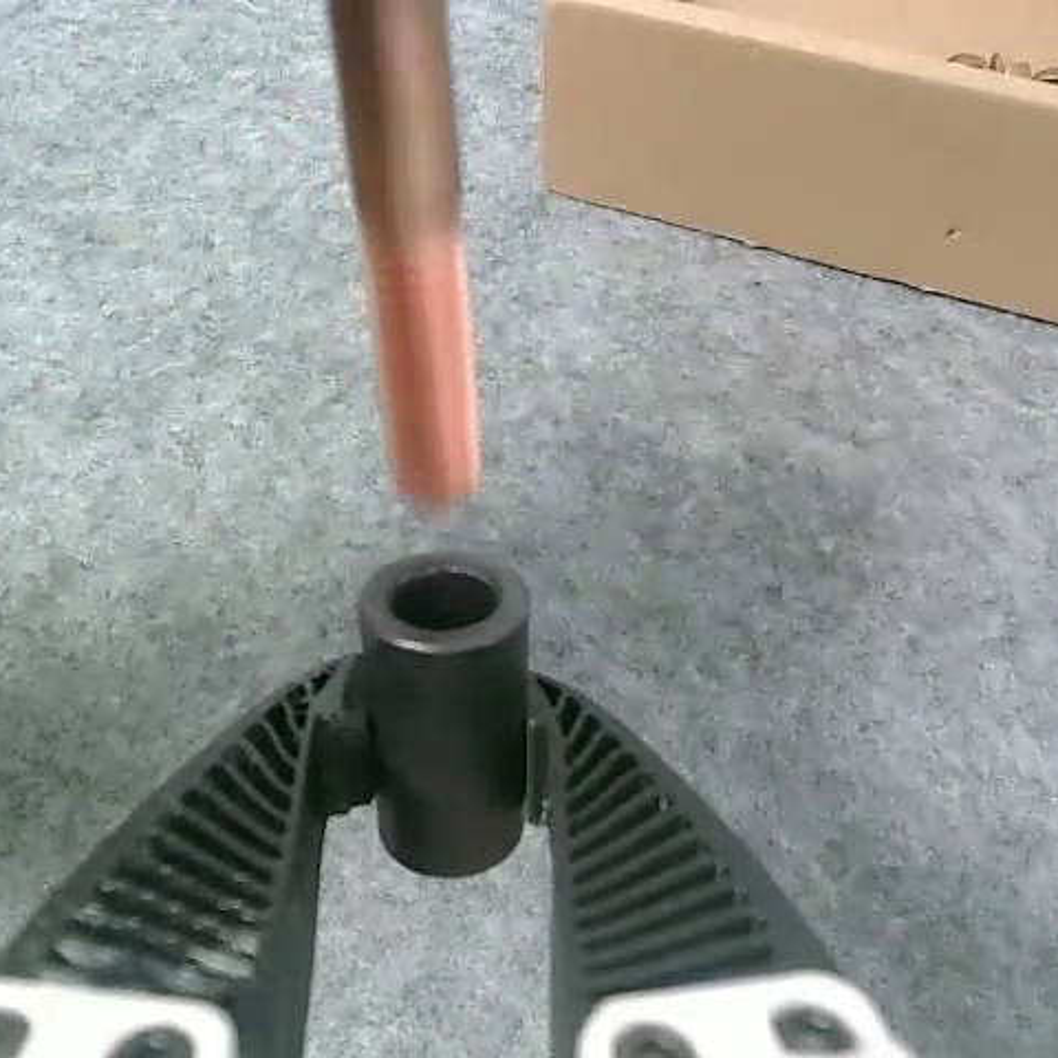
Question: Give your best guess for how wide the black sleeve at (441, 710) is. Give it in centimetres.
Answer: 2.6 centimetres

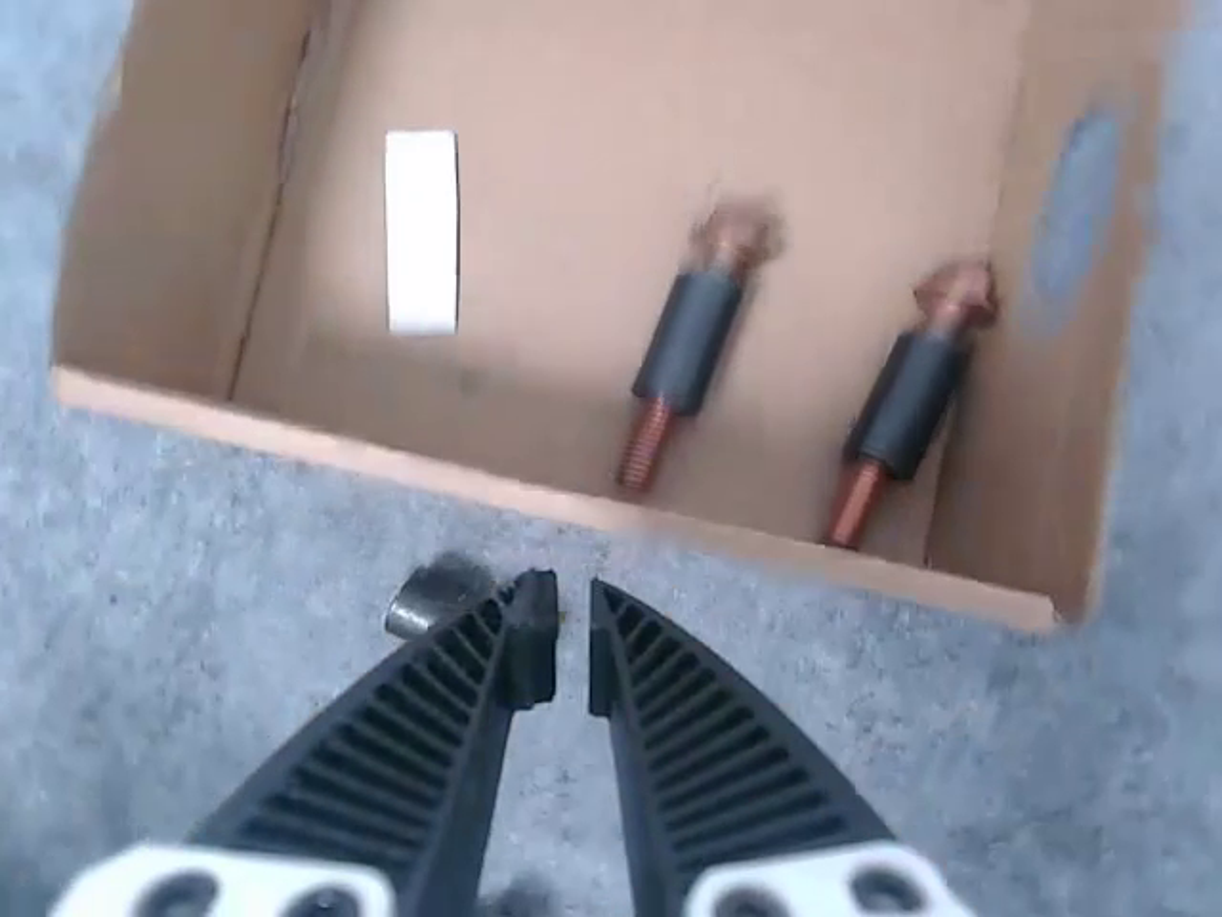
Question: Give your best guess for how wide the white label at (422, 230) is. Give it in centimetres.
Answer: 1.9 centimetres

